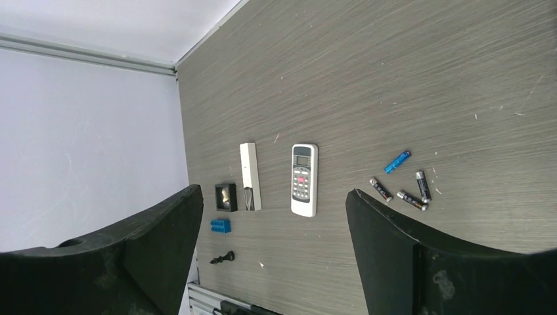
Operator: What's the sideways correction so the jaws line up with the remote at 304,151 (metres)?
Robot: Right: 0.047 m.
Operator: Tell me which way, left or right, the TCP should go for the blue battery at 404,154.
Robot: Right.
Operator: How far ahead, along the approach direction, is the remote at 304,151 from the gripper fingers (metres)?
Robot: ~0.262 m.
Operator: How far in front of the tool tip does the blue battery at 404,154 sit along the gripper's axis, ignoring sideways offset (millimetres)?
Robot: ~175 mm.
